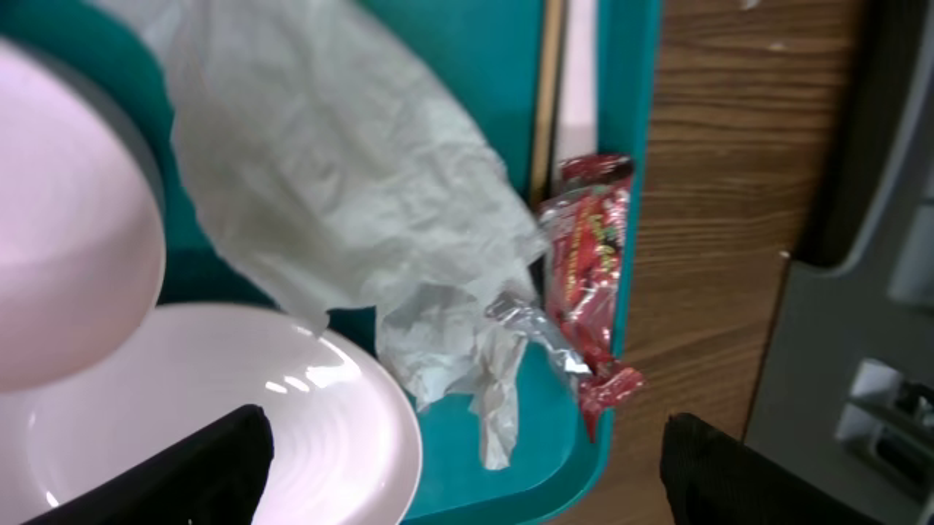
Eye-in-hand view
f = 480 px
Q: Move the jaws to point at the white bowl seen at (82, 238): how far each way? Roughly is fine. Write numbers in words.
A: Left: six inches, up: zero inches.
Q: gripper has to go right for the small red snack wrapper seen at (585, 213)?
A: Yes.
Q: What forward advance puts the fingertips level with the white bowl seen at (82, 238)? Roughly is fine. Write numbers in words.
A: Four inches.
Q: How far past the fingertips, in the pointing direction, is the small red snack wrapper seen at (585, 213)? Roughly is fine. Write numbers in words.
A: Five inches.
